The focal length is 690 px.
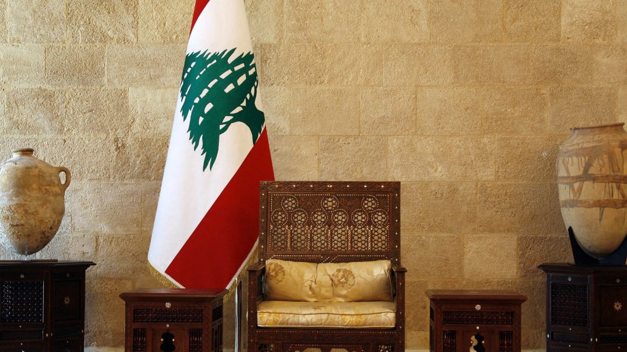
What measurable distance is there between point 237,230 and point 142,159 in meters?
1.17

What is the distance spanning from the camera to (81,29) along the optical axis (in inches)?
185

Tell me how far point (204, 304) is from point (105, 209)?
1.71 meters

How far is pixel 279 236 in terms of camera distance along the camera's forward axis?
3809mm

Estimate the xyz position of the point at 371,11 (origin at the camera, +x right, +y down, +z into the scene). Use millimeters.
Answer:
(385, -1092, 4598)

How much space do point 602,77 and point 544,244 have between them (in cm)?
116

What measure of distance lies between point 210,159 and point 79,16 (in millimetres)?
1644

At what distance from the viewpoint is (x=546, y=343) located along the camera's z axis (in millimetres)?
4417

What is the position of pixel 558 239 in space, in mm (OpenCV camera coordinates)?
(1605, 417, 4512)

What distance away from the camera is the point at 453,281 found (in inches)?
178

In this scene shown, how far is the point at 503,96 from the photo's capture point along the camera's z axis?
4.54m

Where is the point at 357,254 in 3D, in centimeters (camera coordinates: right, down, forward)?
(24, 43, 377)

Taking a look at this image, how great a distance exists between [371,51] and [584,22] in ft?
4.62

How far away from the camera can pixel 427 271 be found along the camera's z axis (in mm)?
4530

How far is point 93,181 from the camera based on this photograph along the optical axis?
4647 millimetres

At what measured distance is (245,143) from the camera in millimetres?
3877

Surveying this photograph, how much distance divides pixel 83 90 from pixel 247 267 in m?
1.85

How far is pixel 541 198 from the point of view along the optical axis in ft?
14.9
